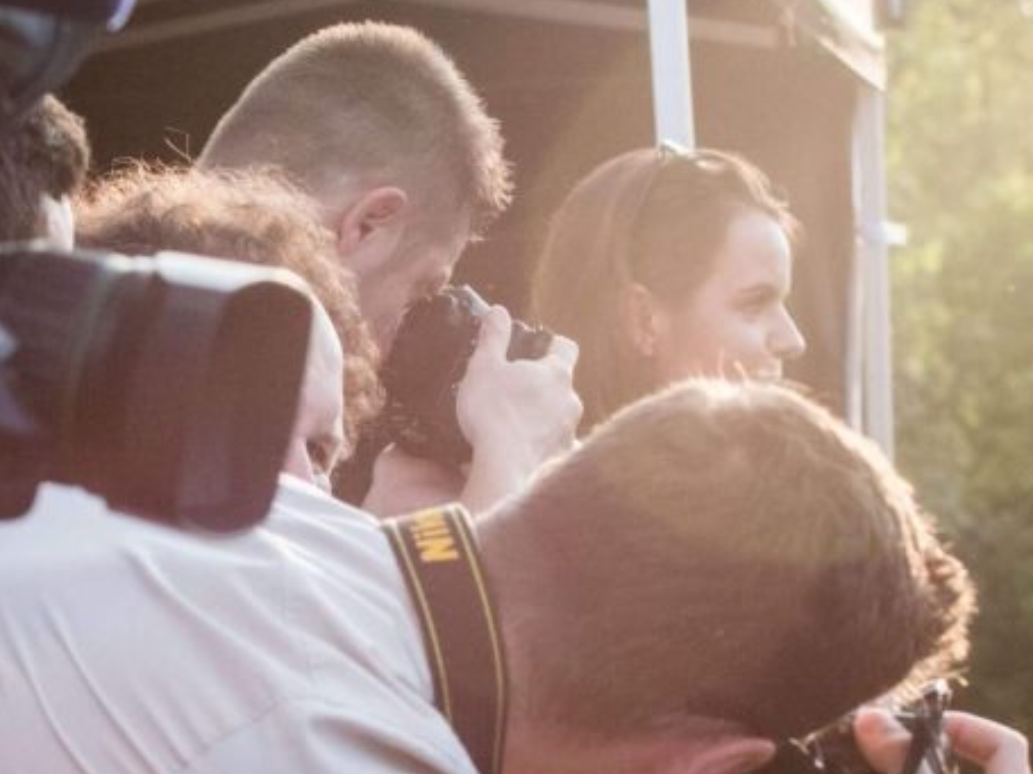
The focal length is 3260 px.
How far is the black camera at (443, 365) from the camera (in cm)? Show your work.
Endpoints: (469, 288), (383, 445)
Real span ≈ 20.6 cm
Span in pixels = √((469 − 383)² + (445 − 288)²) = 179 px
Distance = focal length × real span / span in pixels = 3260 × 20.6 / 179 = 375.2 cm
